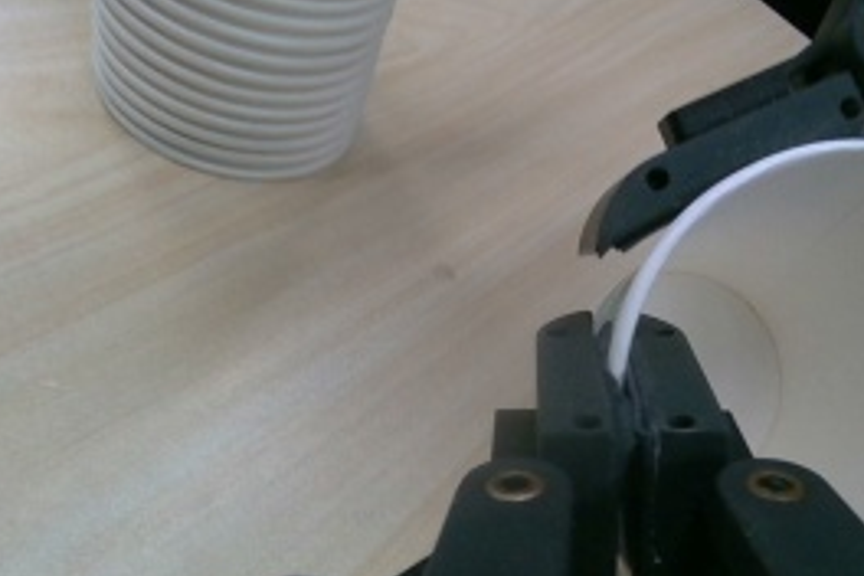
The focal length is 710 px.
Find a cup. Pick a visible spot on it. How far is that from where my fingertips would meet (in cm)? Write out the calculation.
Where the fingertips would meet: at (597, 374), depth ≈ 11.4 cm
Cup: at (240, 21), depth ≈ 16.3 cm
Forward = object depth − fingertip depth = 16.3 − 11.4 = 4.9 cm
Right of the fingertips ≈ -7.8 cm
Down from the fingertips ≈ -7.8 cm
Straight-line distance = √(forward² + right² + down²) = √(4.9² + (-7.8)² + (-7.8)²) = 12.1 cm
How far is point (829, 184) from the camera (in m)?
0.097
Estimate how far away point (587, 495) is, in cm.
7.1
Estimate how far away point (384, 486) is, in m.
0.164
